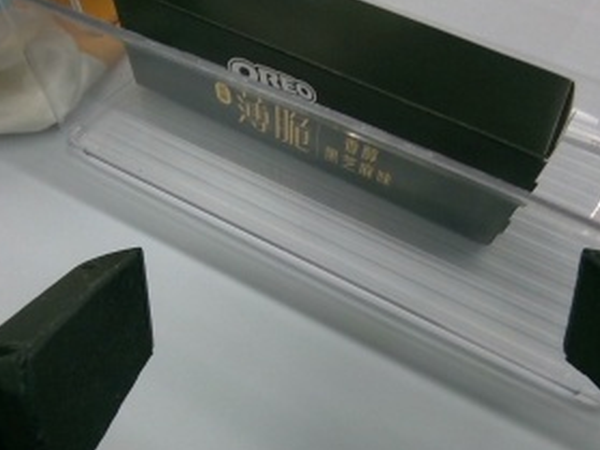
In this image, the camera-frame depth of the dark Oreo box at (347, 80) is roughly 16.8cm.
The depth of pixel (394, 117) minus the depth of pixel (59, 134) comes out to -5.5cm.
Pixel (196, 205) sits 20.3cm from the camera.
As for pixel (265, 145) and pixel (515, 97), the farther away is pixel (265, 145).
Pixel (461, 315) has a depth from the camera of 17.9cm.
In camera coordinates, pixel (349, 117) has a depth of 17.9cm.
